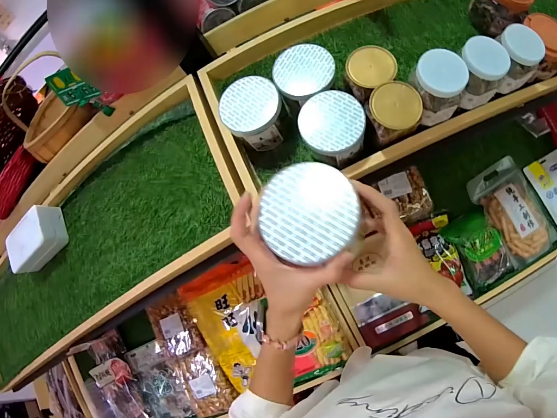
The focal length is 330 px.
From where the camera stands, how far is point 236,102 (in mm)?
504

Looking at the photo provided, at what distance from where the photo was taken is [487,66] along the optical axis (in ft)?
1.196

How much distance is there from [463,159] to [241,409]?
86.4cm

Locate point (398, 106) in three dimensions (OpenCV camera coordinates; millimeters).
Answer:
(156, -144, 421)

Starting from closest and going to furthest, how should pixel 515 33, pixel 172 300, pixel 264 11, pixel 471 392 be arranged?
pixel 471 392
pixel 515 33
pixel 264 11
pixel 172 300

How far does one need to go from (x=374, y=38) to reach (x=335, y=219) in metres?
0.451

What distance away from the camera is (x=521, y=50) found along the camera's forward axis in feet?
1.157

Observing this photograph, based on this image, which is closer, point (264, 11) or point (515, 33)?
point (515, 33)

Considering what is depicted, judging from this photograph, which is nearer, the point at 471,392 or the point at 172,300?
the point at 471,392

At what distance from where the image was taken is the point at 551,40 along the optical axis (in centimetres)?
36.8

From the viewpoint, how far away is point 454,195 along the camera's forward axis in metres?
0.840

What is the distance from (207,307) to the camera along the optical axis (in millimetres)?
870

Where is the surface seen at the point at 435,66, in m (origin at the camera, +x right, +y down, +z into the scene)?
(0.197, -0.197, 0.382)

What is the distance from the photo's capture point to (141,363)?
0.997m

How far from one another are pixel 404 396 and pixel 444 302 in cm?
11.2

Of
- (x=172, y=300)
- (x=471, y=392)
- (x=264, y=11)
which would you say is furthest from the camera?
(x=172, y=300)

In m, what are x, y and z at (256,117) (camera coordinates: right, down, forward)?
(-0.037, -0.140, 0.501)

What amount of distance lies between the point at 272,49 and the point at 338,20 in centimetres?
14.2

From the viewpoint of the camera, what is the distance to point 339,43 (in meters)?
0.583

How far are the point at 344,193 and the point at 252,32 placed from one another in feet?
1.732

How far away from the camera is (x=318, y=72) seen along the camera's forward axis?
484mm

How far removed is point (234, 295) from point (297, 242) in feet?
1.895
